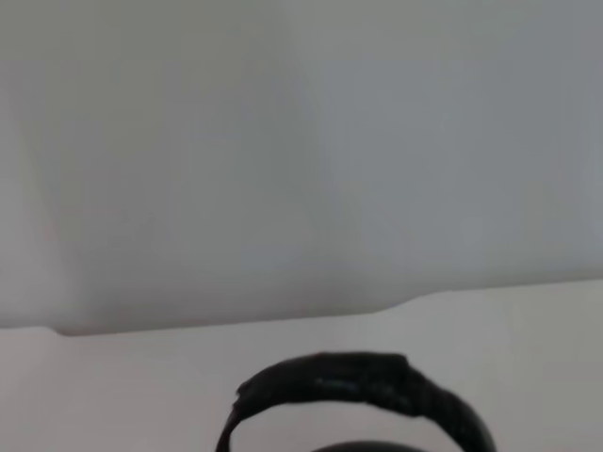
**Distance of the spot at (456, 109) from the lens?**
I'd estimate 17.3 in.

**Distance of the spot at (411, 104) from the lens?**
I'd estimate 17.4 in.

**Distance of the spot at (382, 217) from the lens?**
I'd estimate 19.4 in.

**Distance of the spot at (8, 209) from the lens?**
I'd estimate 21.2 in.

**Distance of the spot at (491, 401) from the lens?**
I'd estimate 15.2 in.

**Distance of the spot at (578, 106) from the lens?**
I'd estimate 16.8 in.

